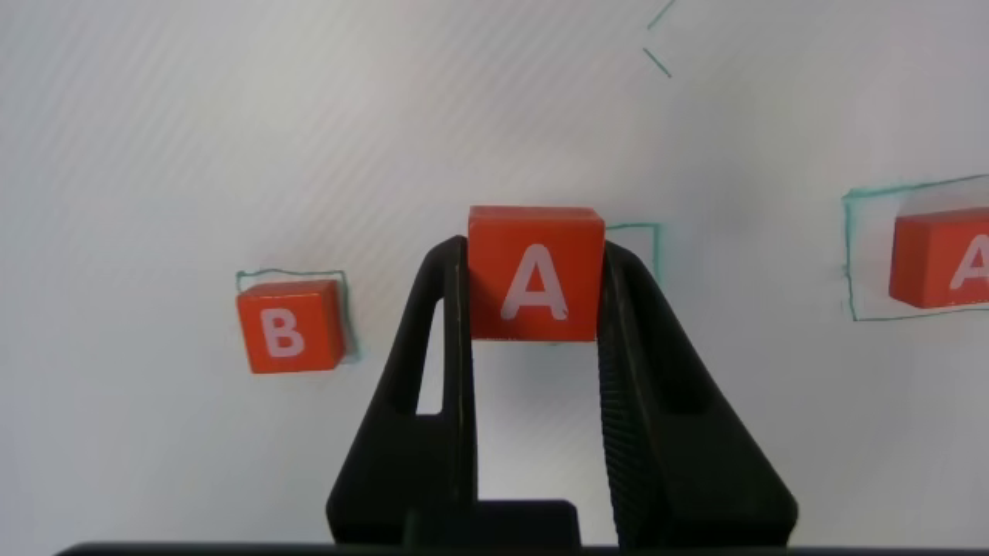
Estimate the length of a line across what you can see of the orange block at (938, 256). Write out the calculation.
Real span ≈ 3.1 cm
Edges: (938, 212), (938, 306)
Span in the image = 306 − 212 = 94 px
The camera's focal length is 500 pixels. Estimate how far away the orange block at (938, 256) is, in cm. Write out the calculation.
Distance from the camera = focal length × real span / span in the image = 500 × 3.1 / 94 = 16.5 cm
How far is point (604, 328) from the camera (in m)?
0.103
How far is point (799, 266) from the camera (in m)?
0.176
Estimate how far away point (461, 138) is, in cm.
16.6
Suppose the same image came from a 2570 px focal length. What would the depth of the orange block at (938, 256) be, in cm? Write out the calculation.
Distance from the camera = focal length × real span / span in the image = 2570 × 3.1 / 94 = 84.8 cm
